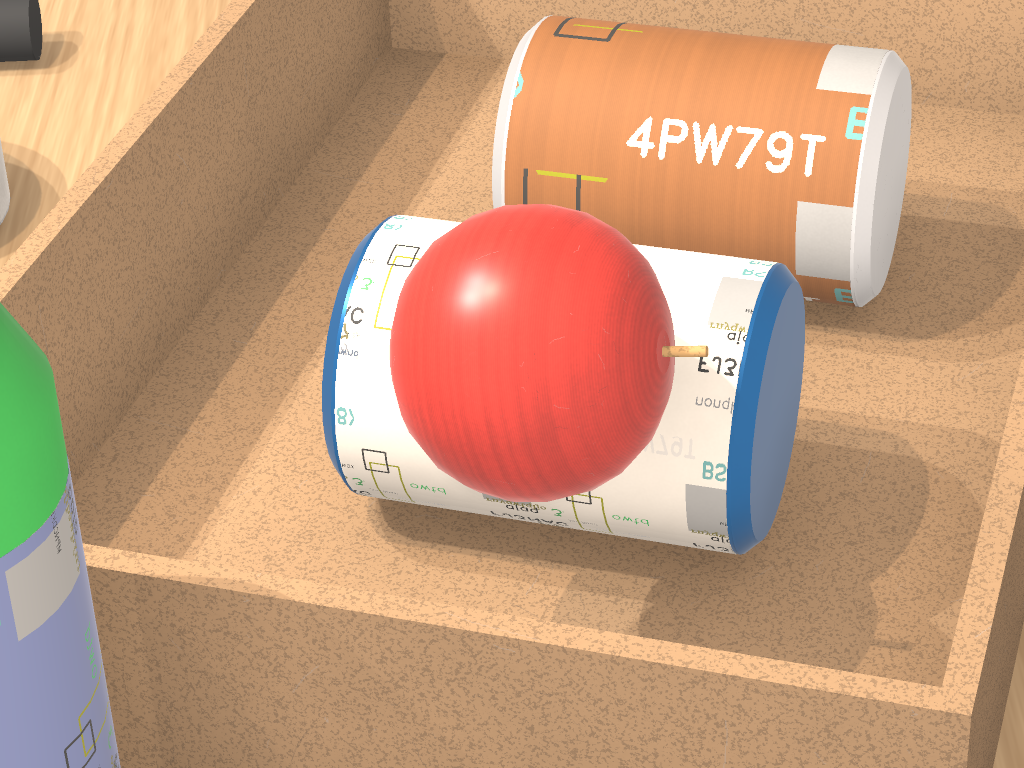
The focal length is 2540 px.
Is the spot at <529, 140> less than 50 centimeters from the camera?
no
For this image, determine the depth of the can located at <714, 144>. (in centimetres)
From the viewpoint of this photo, the can located at <714, 144> is 70.4 centimeters away.
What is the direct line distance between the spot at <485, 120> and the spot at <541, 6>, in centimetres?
The vector from the spot at <485, 120> to the spot at <541, 6> has a length of 4.9 centimeters.
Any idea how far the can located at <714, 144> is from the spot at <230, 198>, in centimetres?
The distance of the can located at <714, 144> from the spot at <230, 198> is about 15.4 centimeters.
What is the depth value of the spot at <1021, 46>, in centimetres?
In camera coordinates, the spot at <1021, 46> has a depth of 81.9 centimeters.
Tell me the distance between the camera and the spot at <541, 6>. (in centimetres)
The range from the camera to the spot at <541, 6> is 86.3 centimeters.
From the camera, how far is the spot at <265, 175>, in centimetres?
In this image, the depth of the spot at <265, 175> is roughly 78.9 centimeters.
